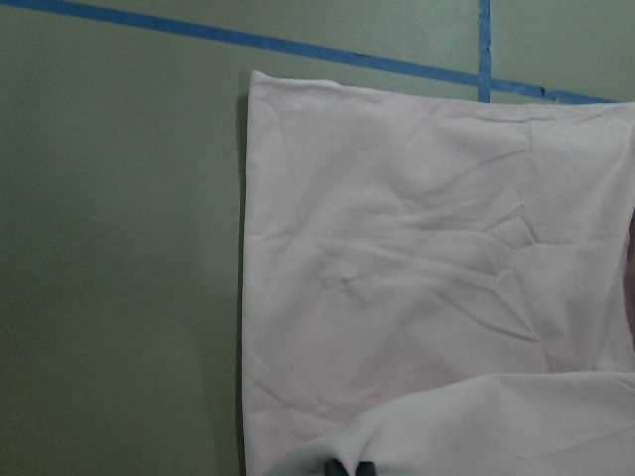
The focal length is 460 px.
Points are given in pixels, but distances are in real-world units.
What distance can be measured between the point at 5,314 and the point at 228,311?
0.425 ft

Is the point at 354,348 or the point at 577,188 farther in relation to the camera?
the point at 577,188

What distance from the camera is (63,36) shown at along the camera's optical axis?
0.30m

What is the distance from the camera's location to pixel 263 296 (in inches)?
11.48

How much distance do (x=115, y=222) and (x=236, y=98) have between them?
0.376ft

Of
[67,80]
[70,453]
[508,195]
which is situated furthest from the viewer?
[508,195]

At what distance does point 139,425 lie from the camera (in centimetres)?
27.3

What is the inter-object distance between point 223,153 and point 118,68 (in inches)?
3.51

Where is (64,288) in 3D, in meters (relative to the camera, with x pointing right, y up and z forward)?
(-0.153, -0.029, 0.279)

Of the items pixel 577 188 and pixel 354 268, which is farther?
pixel 577 188

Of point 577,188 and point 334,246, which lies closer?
point 334,246

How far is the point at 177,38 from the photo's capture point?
31.6 centimetres

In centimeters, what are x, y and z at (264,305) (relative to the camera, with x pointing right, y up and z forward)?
(-3.4, -4.1, 29.1)

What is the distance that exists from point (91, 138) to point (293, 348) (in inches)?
7.34

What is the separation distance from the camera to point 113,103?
302mm

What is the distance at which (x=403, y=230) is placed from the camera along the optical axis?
1.037 feet

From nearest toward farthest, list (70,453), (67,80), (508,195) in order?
(70,453) < (67,80) < (508,195)

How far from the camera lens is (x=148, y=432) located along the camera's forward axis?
0.896 feet

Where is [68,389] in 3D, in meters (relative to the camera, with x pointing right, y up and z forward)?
(-0.146, -0.087, 0.270)

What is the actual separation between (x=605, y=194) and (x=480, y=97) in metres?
0.12

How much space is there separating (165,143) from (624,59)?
0.36 m

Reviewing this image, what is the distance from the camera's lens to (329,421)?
0.29 meters

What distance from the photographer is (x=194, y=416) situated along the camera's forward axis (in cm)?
27.9
